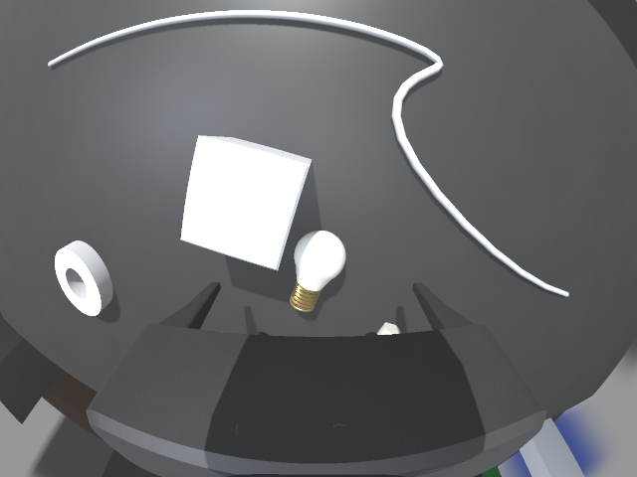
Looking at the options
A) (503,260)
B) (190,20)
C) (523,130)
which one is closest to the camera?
(190,20)

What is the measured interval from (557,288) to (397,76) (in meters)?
0.26

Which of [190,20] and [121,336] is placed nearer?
[190,20]

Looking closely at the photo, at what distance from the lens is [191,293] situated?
6.86 inches

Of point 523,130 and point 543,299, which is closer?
point 523,130

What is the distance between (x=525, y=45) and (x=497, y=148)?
9.7cm

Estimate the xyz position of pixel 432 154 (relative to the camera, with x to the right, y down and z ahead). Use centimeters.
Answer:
(7.0, -5.2, 14.0)

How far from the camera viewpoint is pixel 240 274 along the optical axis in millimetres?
168

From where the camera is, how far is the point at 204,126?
0.13 m

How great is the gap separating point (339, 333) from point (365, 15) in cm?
22.2

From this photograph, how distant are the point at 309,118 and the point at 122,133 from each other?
0.433 ft

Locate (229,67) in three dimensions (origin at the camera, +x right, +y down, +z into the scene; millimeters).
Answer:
(-53, -102, 120)

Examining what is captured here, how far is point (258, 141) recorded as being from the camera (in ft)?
0.45

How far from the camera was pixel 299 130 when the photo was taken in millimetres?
136

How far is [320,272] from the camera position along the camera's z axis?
0.13 metres

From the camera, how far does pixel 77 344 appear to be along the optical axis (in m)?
0.21

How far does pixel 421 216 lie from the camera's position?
154mm
